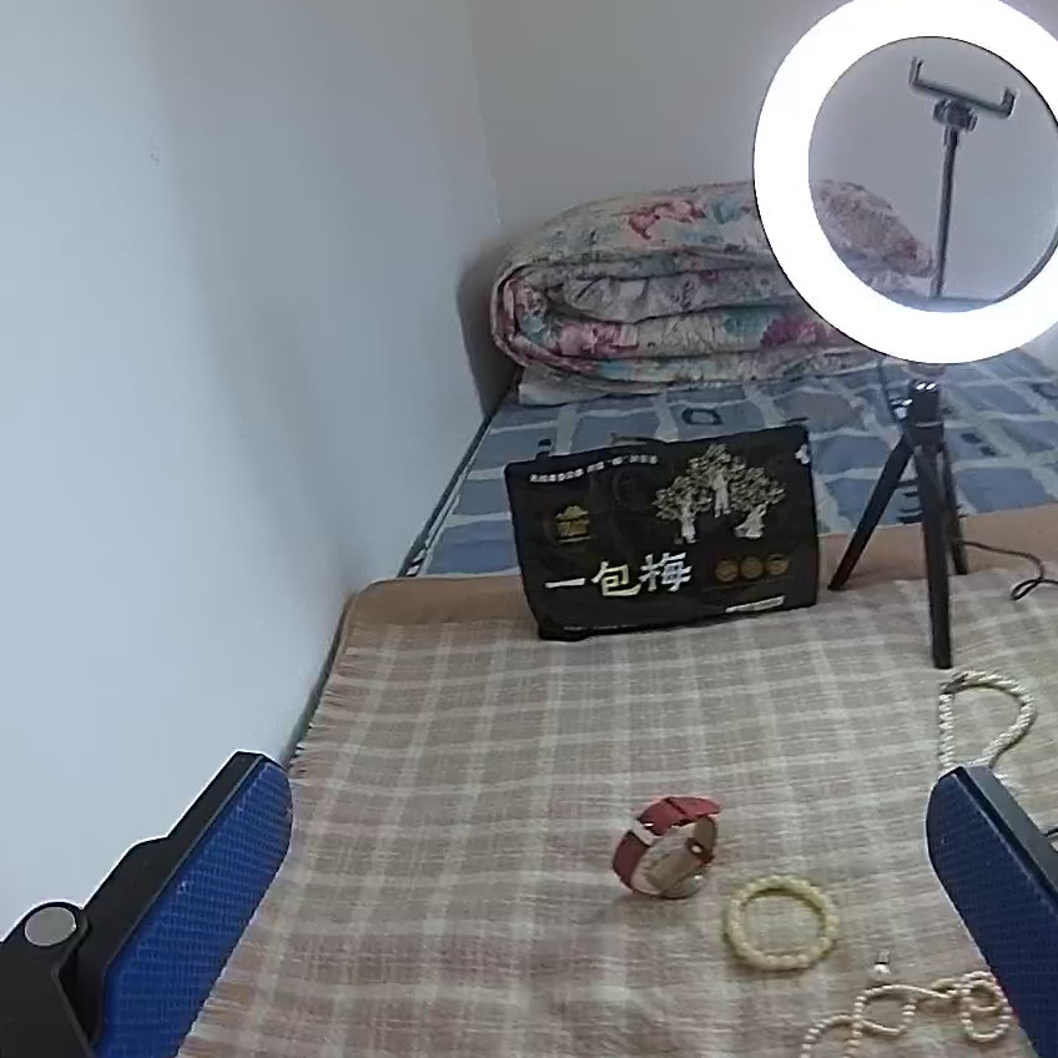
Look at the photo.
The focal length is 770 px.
| the black bag width | 14.6 cm |
| depth of the red-strapped watch | 36.5 cm |
| distance between the red-strapped watch at column 669, row 845 and the black bag at column 669, row 534 | 27.2 cm |
| the black bag length | 23.5 cm |
